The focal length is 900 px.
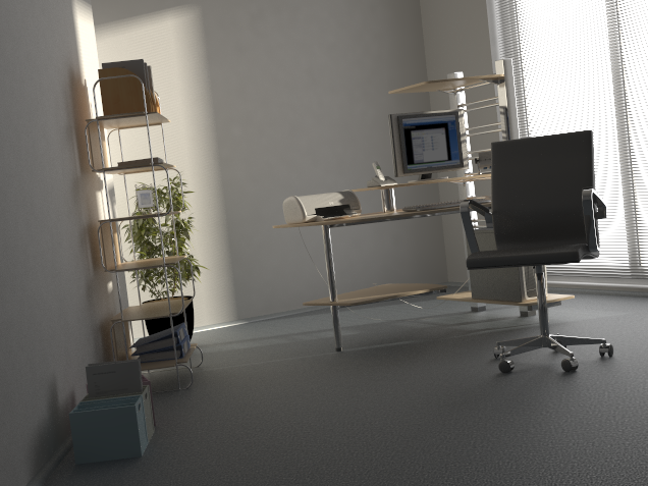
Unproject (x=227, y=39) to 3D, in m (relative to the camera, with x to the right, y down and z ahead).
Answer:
(-0.71, -1.49, 6.61)

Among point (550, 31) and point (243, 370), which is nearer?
point (243, 370)

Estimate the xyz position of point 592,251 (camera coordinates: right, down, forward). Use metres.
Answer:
(1.18, 0.04, 4.02)

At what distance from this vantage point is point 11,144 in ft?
10.8

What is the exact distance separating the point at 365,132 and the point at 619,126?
6.53ft

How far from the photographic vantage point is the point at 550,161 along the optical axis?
4371 mm

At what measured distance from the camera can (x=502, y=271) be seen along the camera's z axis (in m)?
5.34

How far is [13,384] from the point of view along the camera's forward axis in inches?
118

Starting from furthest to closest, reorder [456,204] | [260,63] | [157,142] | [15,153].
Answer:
[260,63], [157,142], [456,204], [15,153]

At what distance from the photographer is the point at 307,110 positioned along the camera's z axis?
273 inches

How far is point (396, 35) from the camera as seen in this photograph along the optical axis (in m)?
7.35

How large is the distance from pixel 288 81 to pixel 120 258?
224cm

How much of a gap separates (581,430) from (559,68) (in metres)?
3.97

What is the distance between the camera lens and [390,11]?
288 inches

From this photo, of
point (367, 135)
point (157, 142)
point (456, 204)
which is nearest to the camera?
point (456, 204)

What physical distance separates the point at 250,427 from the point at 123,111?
185 cm

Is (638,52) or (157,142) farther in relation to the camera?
(157,142)

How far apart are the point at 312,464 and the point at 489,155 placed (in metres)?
3.02

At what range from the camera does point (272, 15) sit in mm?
6790

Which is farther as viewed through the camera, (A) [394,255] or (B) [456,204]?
(A) [394,255]

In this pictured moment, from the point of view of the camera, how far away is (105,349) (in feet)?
15.0

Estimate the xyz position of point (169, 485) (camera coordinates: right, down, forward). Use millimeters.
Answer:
(-505, 794, 2935)

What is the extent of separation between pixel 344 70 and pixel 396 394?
12.5ft
